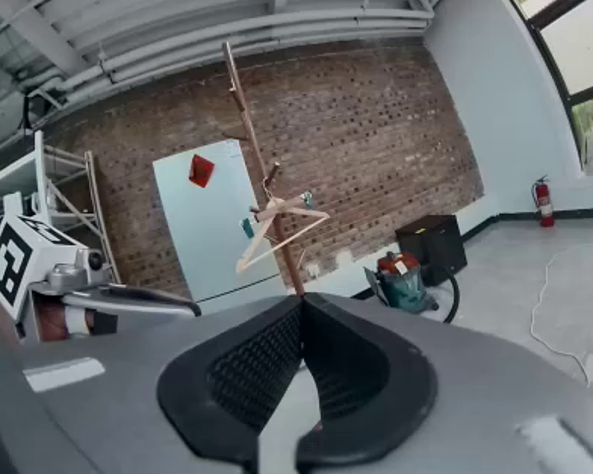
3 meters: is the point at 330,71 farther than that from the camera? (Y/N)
N
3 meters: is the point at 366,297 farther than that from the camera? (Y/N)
N
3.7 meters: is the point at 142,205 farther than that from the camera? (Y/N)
N
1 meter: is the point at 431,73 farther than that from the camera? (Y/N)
Y
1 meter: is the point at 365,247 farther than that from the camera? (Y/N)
Y
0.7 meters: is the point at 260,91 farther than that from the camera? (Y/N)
Y
